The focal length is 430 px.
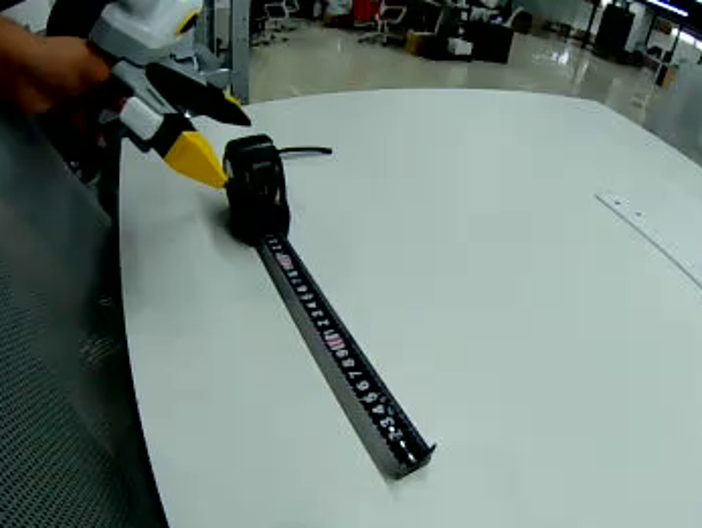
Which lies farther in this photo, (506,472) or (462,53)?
(462,53)

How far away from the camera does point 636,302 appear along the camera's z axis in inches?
14.11

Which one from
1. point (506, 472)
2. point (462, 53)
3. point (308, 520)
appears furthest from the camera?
point (462, 53)

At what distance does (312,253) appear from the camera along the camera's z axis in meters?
0.380

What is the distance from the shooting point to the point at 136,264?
368 mm

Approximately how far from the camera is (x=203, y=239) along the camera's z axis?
0.396 meters

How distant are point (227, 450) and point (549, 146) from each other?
665 millimetres

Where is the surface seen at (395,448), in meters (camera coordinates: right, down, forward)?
(0.024, 0.102, 0.222)

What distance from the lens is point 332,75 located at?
336.2 centimetres

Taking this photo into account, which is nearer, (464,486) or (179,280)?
(464,486)

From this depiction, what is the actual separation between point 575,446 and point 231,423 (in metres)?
0.228

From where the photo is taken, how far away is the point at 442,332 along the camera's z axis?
31.3 cm

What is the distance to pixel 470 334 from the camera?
0.313 m

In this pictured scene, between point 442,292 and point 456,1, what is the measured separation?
16.992ft

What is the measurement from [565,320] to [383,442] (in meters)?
0.204

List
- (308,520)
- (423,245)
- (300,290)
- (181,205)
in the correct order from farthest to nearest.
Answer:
(181,205), (423,245), (300,290), (308,520)

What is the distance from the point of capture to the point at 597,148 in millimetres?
702

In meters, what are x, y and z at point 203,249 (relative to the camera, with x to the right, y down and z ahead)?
(-0.137, -0.017, 0.383)

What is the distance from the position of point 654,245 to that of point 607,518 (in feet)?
1.297

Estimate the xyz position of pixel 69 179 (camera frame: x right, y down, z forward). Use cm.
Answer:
(-28.4, -10.1, 36.1)

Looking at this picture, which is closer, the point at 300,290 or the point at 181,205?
the point at 300,290

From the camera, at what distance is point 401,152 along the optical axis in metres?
0.559

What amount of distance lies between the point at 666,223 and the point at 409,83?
3.143 meters
